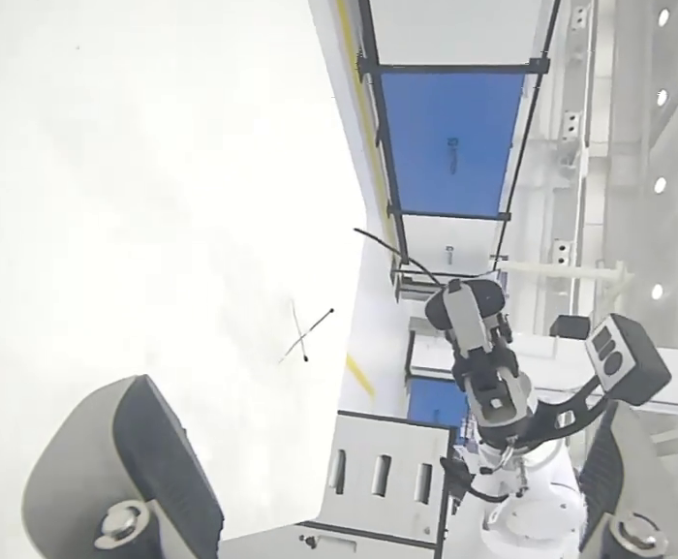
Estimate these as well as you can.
<question>Depth estimate for the spot at pixel (x=274, y=405), please. No need to be exact.</question>
<answer>roughly 53 centimetres</answer>
<question>Depth estimate for the spot at pixel (x=456, y=239), please. No need to be exact.</question>
<answer>roughly 373 centimetres</answer>
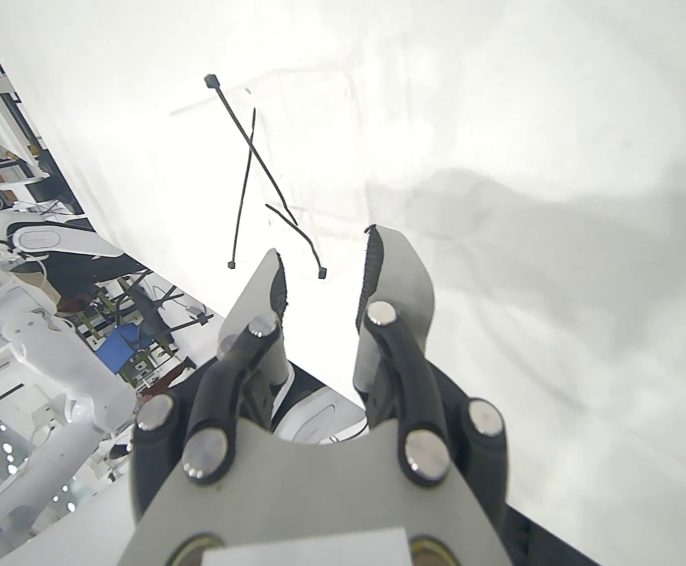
<question>Depth estimate for the spot at pixel (x=301, y=103), please. No need to be exact.</question>
<answer>roughly 14 centimetres</answer>
<question>Depth estimate for the spot at pixel (x=536, y=131), please. No need to be exact.</question>
<answer>roughly 10 centimetres</answer>
